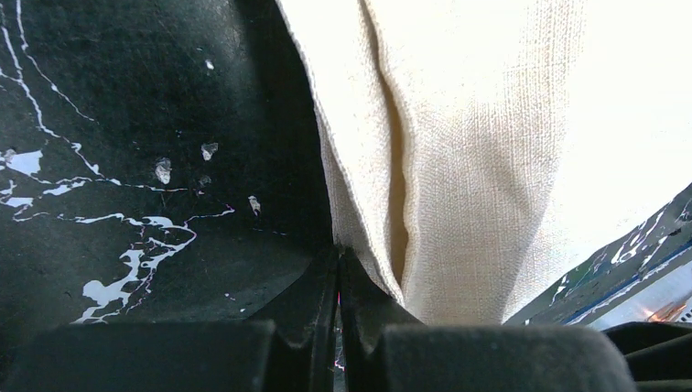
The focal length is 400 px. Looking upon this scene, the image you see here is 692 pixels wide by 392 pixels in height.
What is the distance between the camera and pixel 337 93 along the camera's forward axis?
10.6 cm

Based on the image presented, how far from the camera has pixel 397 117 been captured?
12.4cm

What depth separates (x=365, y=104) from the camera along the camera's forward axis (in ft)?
0.38

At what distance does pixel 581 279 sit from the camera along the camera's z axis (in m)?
0.33

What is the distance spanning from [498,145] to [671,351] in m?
0.08

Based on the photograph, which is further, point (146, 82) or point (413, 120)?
point (413, 120)

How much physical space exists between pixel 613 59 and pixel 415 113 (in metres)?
0.08

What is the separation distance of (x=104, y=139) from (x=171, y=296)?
0.06 m

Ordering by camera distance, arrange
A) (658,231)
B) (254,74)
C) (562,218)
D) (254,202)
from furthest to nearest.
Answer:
(658,231), (562,218), (254,202), (254,74)

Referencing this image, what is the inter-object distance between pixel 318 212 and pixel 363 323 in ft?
0.20

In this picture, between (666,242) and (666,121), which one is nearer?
(666,121)

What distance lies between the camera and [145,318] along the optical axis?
126 mm

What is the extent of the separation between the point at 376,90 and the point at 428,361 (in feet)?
0.31

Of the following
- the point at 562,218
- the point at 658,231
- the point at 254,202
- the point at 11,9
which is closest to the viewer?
the point at 11,9

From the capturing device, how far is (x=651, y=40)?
14.7cm

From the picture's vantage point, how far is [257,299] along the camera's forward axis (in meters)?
0.15

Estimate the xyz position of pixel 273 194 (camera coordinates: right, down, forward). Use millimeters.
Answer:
(-22, 0, 120)

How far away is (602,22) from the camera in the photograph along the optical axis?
0.424 ft

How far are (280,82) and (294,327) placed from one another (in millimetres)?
59

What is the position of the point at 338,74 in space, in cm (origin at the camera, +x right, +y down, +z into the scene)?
(-0.2, -3.2, 10.4)

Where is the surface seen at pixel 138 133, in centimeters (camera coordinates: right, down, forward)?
(-4.8, -1.4, 9.0)

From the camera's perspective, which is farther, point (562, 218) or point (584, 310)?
point (584, 310)

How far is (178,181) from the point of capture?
0.10 m
